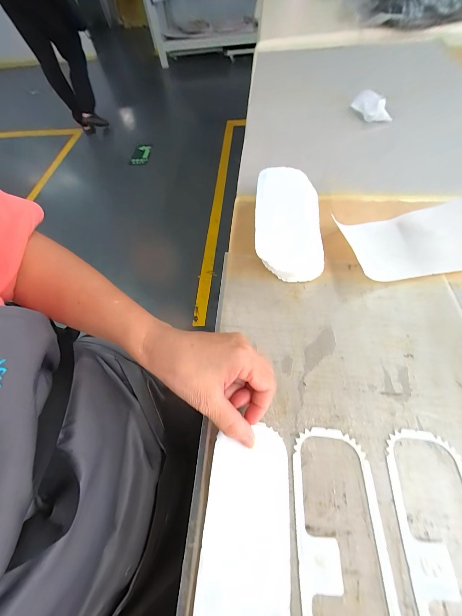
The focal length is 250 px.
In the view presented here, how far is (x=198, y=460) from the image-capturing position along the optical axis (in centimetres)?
23.9

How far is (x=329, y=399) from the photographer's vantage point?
25.6 centimetres

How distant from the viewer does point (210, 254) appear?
1.346m

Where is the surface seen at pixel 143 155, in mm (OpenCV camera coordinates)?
(-684, -1189, 1935)

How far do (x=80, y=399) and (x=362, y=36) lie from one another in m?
1.169

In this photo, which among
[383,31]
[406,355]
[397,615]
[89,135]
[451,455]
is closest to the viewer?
[397,615]

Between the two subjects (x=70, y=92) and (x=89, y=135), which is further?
(x=89, y=135)

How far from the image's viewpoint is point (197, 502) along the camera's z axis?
221 mm

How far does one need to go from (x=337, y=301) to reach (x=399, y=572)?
247 mm

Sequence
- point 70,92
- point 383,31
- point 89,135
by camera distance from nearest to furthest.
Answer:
point 383,31 < point 70,92 < point 89,135

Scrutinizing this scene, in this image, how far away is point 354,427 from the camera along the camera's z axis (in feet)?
0.790

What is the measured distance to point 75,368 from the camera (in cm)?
27.8

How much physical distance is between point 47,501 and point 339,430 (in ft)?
0.824

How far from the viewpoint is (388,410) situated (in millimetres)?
248

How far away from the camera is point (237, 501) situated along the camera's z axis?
21.7 centimetres

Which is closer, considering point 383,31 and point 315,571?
point 315,571

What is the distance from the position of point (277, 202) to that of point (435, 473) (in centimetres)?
35.2

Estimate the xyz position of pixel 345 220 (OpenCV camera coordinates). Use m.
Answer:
(0.175, -0.133, 0.379)

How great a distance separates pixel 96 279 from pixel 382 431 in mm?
326

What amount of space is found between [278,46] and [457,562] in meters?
1.160

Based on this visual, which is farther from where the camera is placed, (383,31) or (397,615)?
(383,31)

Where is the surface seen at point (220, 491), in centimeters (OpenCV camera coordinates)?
(-1.0, 16.4, 22.1)

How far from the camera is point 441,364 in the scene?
26.6 cm
